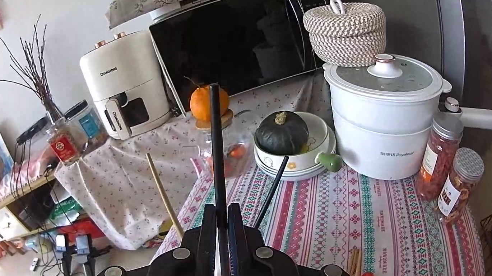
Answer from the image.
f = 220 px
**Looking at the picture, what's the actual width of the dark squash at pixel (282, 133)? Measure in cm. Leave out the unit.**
10.2

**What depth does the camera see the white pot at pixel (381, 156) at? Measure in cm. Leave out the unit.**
29.2

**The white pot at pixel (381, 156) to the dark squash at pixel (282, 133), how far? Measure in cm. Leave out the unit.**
18.3

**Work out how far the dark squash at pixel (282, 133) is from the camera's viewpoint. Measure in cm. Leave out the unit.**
38.5

